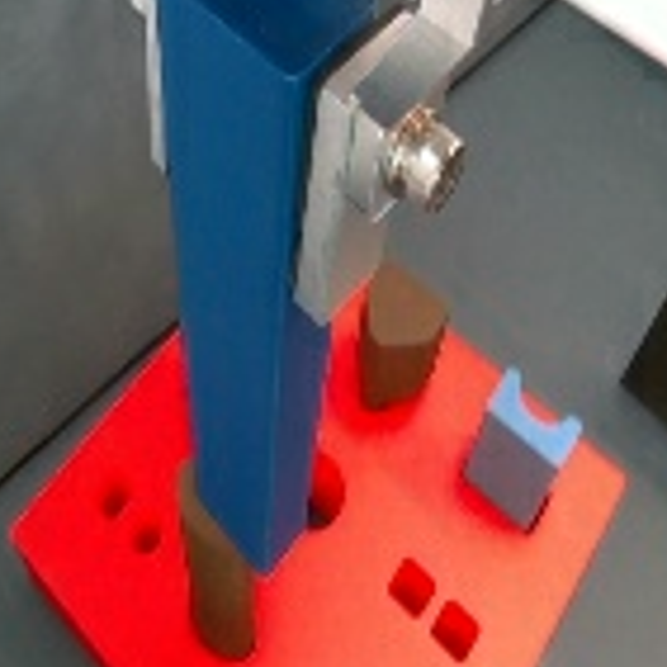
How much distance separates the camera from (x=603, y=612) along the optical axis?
0.429 meters

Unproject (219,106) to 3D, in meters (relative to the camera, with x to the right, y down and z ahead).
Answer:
(-0.020, -0.030, 0.131)

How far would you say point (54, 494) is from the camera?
0.374 m

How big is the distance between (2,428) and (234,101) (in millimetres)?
351

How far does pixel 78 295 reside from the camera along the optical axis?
442 millimetres

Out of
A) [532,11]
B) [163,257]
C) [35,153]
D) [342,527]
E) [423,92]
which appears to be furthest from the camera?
[532,11]

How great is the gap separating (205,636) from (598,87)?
0.465 meters

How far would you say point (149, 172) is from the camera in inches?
18.28

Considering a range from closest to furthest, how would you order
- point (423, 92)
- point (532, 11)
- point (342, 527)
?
1. point (423, 92)
2. point (342, 527)
3. point (532, 11)

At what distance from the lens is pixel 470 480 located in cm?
39.7

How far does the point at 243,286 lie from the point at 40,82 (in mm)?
323

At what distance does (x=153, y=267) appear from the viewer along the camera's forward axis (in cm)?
47.1

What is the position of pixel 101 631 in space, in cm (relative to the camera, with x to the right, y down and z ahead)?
(-11.2, 10.9, 34.5)

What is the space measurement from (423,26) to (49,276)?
36.1 cm

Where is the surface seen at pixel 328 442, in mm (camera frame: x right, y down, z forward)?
(-3, 44, 403)

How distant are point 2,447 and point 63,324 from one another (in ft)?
0.220

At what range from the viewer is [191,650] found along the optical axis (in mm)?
346

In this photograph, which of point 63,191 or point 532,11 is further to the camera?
point 532,11

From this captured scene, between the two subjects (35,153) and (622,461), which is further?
(622,461)

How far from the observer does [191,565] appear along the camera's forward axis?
294 millimetres

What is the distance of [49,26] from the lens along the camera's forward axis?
1.384 feet

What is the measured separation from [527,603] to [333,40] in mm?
302
